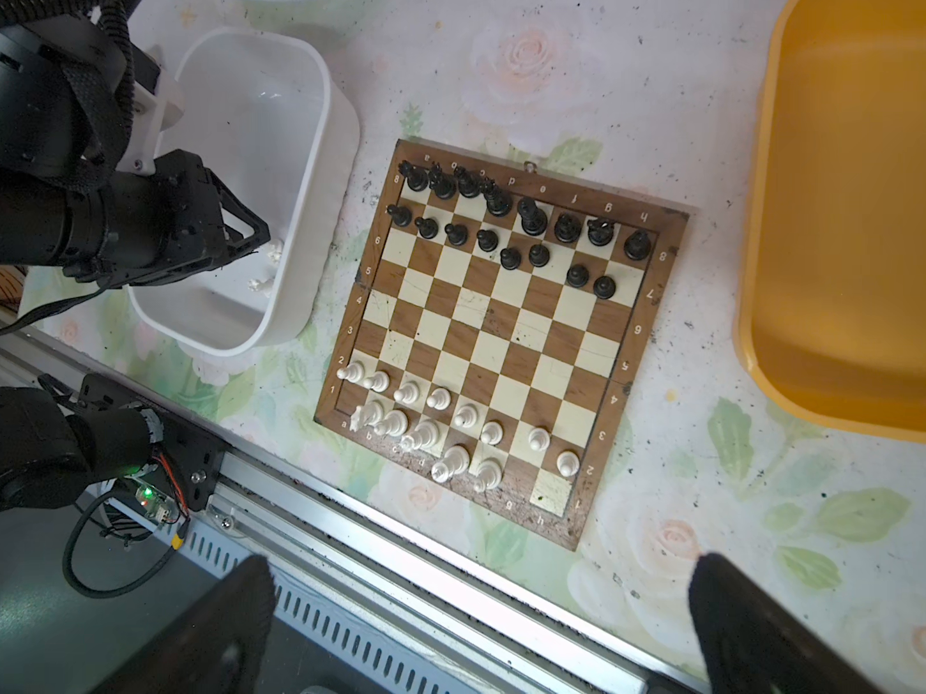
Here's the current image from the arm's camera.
I'm trying to aim at the white tray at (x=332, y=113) — tell me the sideways and up/down shift. (in millimetres) Positive means right and down.

[-112, -80]

Going 180 mm along the direction the fingers point: short of the white tray still? Return a boolean.

true

The board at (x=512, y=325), relative to the gripper: left side or right side?

right

How far is the aluminium rail displaced sideways from the gripper fingers in millimetres? Positive means right.

-64

